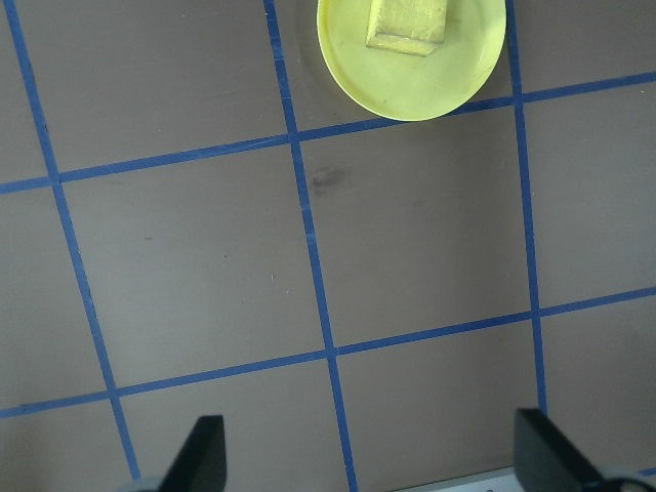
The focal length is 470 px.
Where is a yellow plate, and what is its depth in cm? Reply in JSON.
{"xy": [406, 87], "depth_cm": 48.2}
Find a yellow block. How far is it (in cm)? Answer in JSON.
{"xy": [404, 26], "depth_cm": 41.7}
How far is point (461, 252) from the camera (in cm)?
52.3
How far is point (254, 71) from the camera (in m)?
0.472
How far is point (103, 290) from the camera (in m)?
0.502
